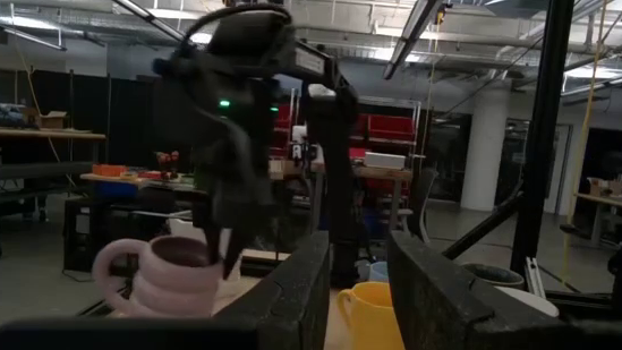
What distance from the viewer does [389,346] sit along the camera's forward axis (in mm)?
461

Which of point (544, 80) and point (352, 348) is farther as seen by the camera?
point (544, 80)

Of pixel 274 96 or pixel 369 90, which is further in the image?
pixel 369 90

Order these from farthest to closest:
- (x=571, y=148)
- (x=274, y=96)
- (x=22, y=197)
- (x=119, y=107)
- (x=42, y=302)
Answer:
(x=571, y=148)
(x=119, y=107)
(x=22, y=197)
(x=42, y=302)
(x=274, y=96)

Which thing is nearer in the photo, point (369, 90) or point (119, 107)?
point (119, 107)

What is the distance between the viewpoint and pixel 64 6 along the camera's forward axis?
4833 millimetres

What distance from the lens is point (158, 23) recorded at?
16.233 ft

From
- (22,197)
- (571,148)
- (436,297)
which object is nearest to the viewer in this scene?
(436,297)

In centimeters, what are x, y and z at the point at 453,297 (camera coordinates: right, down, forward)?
(2.6, 2.2, 6.5)

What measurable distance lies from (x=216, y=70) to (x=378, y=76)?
5109 millimetres

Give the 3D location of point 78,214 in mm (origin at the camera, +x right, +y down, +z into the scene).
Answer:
(-1962, 339, 3183)

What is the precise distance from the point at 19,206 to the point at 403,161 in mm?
3771

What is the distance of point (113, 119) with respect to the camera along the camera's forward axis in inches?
162.51

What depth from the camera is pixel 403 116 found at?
3.990 meters

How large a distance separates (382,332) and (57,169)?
405.6 centimetres

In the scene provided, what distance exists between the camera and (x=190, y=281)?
362 mm

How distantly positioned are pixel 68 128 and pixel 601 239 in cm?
675.7

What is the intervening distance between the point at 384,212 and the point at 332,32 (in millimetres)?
2928

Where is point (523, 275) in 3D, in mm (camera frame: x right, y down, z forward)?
(425, 201, 700)

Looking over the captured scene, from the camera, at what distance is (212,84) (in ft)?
0.959

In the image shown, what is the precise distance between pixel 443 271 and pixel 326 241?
32 mm

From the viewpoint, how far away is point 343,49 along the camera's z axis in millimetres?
5026

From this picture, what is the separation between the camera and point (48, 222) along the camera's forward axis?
404.3 centimetres
